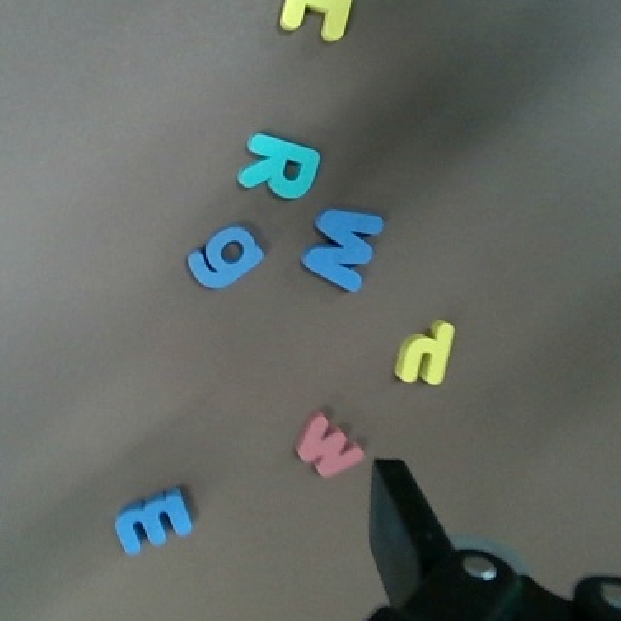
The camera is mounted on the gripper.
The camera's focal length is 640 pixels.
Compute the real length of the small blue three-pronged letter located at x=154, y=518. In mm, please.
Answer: 39 millimetres
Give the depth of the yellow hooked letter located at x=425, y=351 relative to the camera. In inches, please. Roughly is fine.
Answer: 13 inches
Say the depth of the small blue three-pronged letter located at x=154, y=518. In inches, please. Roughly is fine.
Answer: 13 inches
